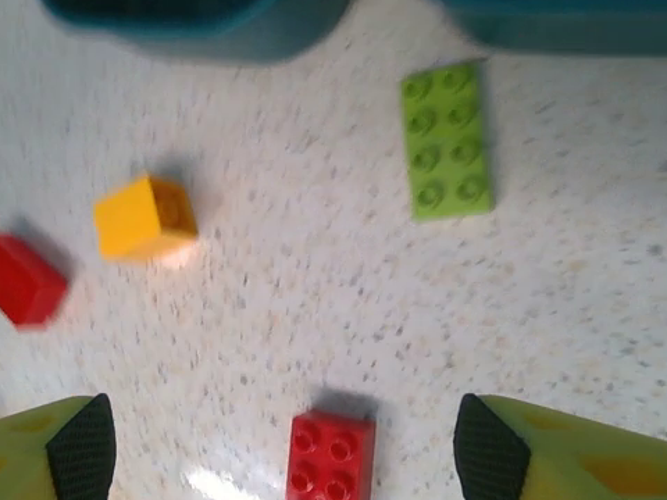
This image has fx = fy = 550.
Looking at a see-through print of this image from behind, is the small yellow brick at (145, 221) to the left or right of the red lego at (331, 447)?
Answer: right
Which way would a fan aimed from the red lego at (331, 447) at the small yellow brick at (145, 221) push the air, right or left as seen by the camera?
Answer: left
